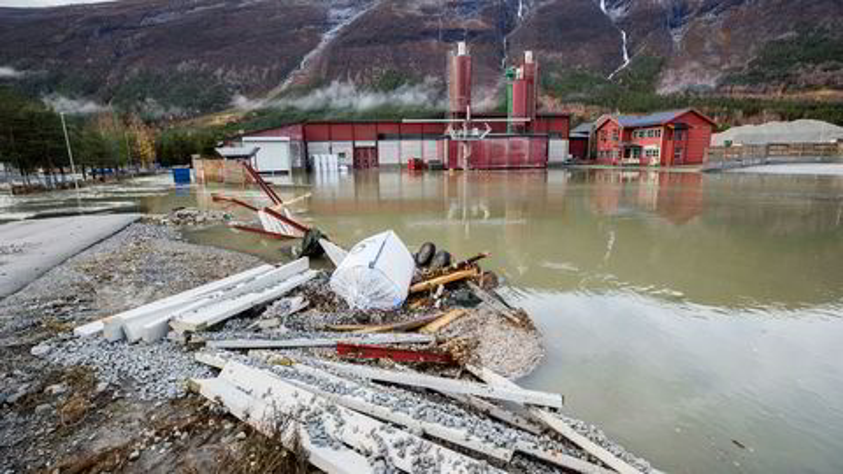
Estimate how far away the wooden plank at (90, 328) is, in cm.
454.3
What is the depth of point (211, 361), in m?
3.869
